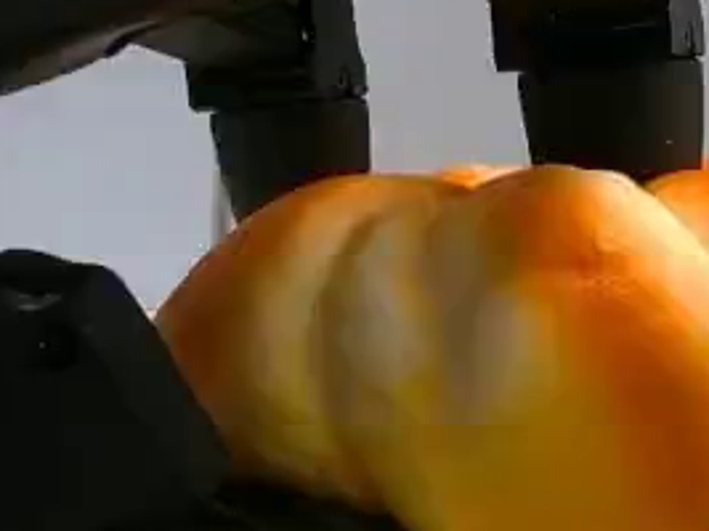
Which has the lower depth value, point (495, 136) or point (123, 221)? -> point (495, 136)
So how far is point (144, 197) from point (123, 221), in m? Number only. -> 0.016
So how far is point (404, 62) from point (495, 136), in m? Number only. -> 0.048
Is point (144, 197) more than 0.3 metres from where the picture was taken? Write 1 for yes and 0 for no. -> 1
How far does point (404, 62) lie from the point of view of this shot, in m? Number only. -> 0.424
